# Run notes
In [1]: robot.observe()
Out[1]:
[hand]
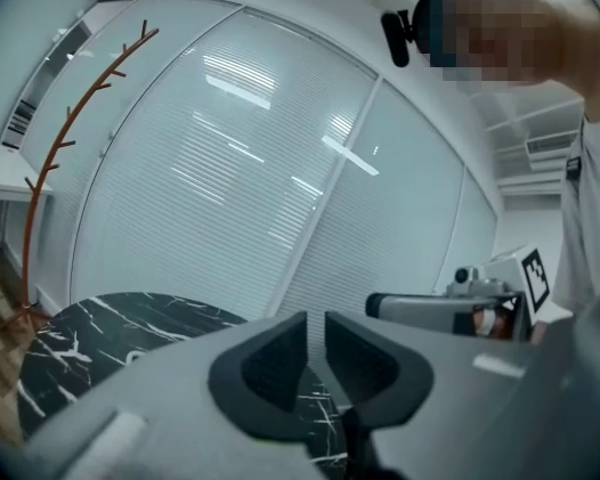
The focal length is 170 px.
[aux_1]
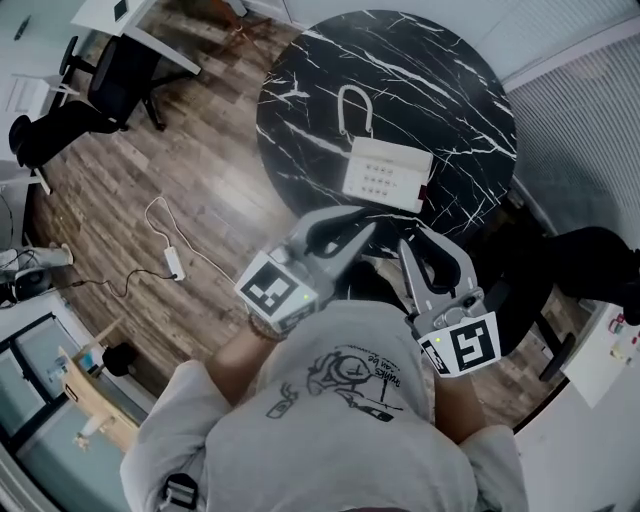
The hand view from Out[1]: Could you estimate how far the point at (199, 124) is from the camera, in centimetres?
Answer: Approx. 66.7 centimetres
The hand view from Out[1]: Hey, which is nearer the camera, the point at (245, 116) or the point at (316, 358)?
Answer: The point at (245, 116)
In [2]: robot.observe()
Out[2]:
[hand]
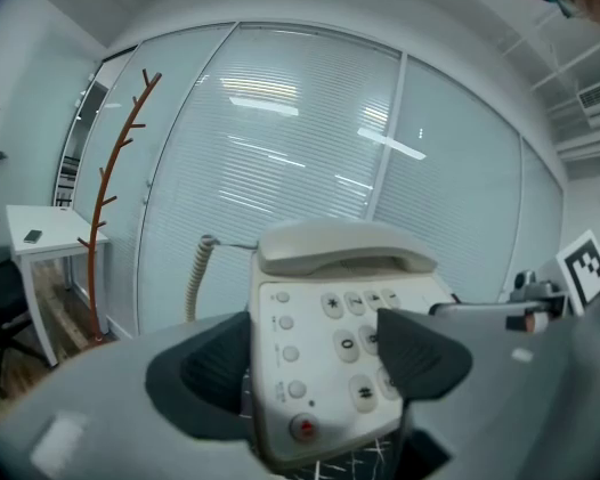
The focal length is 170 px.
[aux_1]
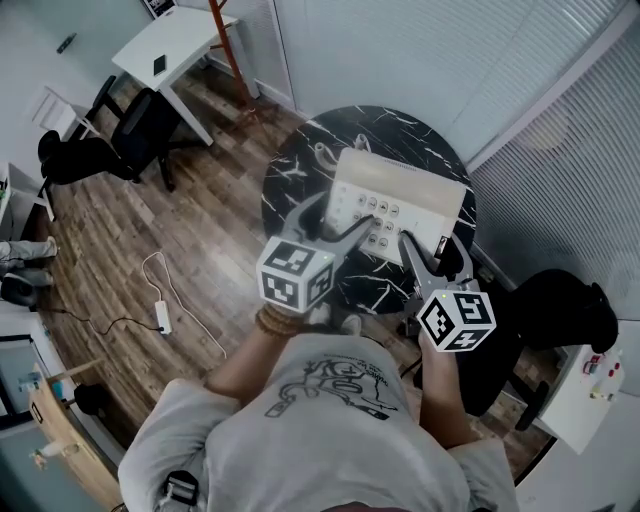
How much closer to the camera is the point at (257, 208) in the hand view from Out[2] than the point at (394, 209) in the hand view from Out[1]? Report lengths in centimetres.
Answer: 21.8 centimetres
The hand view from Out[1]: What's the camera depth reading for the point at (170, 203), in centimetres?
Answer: Approx. 67.7 centimetres
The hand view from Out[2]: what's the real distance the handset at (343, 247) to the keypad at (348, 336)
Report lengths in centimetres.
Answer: Approx. 5.5 centimetres
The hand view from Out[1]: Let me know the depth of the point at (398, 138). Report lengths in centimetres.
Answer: Approx. 96.2 centimetres
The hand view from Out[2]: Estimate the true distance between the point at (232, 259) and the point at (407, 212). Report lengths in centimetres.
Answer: Approx. 88.8 centimetres
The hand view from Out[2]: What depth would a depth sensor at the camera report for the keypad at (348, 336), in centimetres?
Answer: Approx. 9.3 centimetres
